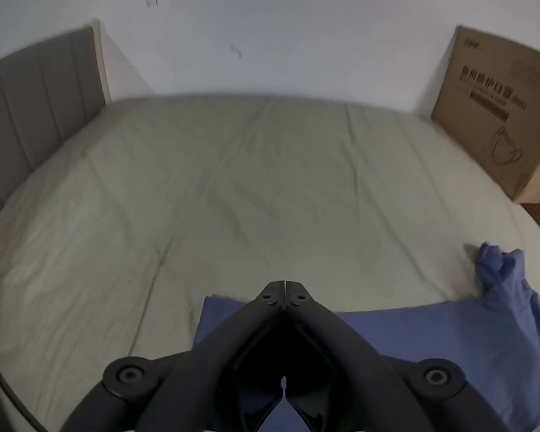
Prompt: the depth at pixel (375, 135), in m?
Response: 0.583 m.

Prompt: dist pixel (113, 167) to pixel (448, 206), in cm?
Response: 75.4 cm.

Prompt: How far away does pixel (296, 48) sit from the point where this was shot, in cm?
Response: 65.2 cm.

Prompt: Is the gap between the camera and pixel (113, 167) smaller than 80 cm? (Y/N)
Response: Y.

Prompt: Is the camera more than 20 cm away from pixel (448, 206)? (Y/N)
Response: Y.

